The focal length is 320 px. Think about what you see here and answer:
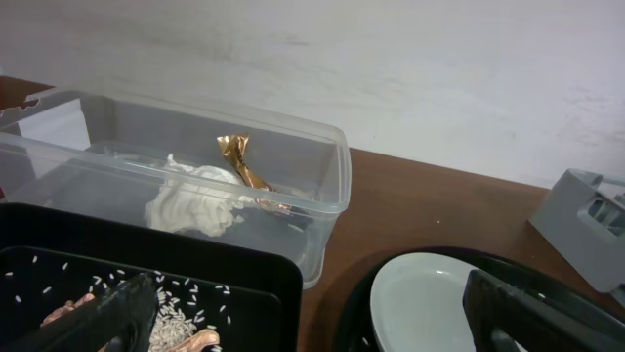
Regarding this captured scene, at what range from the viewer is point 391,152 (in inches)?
25.60

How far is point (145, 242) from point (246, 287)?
0.10 meters

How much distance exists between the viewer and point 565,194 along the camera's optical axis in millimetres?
476

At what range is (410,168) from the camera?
0.62 metres

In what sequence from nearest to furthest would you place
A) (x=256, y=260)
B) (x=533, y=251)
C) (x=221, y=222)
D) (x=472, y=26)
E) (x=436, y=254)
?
(x=256, y=260), (x=221, y=222), (x=436, y=254), (x=533, y=251), (x=472, y=26)

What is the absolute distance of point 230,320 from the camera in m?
0.27

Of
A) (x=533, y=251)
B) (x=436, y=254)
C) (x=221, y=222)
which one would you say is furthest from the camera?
(x=533, y=251)

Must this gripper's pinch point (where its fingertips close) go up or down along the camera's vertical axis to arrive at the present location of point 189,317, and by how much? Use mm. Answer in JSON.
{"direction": "down", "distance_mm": 81}

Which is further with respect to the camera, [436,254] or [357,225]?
[357,225]

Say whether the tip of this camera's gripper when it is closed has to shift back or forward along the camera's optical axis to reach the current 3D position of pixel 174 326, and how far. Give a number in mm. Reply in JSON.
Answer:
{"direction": "forward", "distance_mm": 153}

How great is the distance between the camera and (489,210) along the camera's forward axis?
0.54 metres

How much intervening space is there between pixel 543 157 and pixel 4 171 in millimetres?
847

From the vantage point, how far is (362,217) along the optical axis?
0.44 m

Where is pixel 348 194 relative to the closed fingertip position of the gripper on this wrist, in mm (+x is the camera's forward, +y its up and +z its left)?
(181, 19, -31)

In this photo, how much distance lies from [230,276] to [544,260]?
0.43m

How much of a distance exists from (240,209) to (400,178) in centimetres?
36.5

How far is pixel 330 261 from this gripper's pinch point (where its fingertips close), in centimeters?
26.7

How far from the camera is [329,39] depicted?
54.5 cm

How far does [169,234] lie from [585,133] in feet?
2.51

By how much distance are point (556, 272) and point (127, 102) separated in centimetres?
62.1

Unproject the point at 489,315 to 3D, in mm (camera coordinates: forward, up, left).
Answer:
(83, -36, -46)

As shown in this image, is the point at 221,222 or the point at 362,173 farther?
the point at 362,173

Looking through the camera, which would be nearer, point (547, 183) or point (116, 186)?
point (116, 186)

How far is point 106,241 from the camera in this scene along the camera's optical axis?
0.28m

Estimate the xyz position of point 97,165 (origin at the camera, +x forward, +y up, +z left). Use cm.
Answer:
(25.4, 0.9, 17.6)

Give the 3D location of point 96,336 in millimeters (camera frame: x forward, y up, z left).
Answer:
(69, -35, 48)

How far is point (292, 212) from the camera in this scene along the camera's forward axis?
25.8 centimetres
